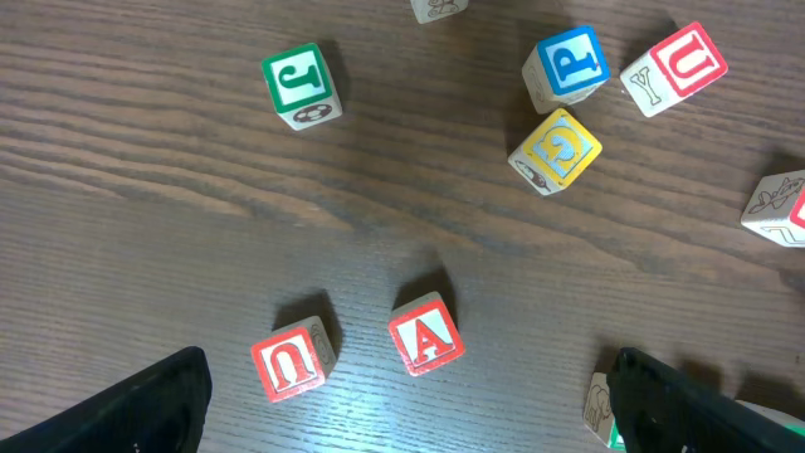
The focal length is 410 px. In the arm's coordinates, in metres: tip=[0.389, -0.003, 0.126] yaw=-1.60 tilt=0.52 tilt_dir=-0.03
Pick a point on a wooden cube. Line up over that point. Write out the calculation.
Wooden cube: pixel (294, 356)
Spot straight below the gripper: (403, 308)
Offset right in the picture ≈ -0.052 m
Offset up in the picture ≈ -0.024 m
Picture right, in the arm's axes = (cos(yaw), sin(yaw)) = (cos(-1.60), sin(-1.60)) = (-0.029, -1.000)
Picture up, in the arm's axes = (-sin(yaw), cos(yaw)) = (1.000, -0.029)
Move = offset right × picture right + offset up × picture up = -0.052 × (-0.029, -1.000) + (-0.024) × (1.000, -0.029) = (-0.022, 0.053) m
Target = tip + move = (0.389, -0.003) + (-0.022, 0.053) = (0.367, 0.050) m
Distance to move = √((-0.022)² + 0.053²) = 0.057 m
Lined up before the move (within 0.02 m)? 0.057 ≥ 0.02, so no
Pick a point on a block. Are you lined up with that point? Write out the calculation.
Block: pixel (683, 63)
Spot straight below the gripper: (403, 308)
Offset right in the picture ≈ 0.138 m
Offset up in the picture ≈ 0.123 m
Picture right, in the arm's axes = (cos(yaw), sin(yaw)) = (cos(-1.60), sin(-1.60)) = (-0.029, -1.000)
Picture up, in the arm's axes = (-sin(yaw), cos(yaw)) = (1.000, -0.029)
Move = offset right × picture right + offset up × picture up = 0.138 × (-0.029, -1.000) + 0.123 × (1.000, -0.029) = (0.119, -0.142) m
Target = tip + move = (0.389, -0.003) + (0.119, -0.142) = (0.508, -0.145) m
Distance to move = √(0.119² + (-0.142)²) = 0.185 m
Lined up (within 0.02 m)? 0.185 ≥ 0.02, so no
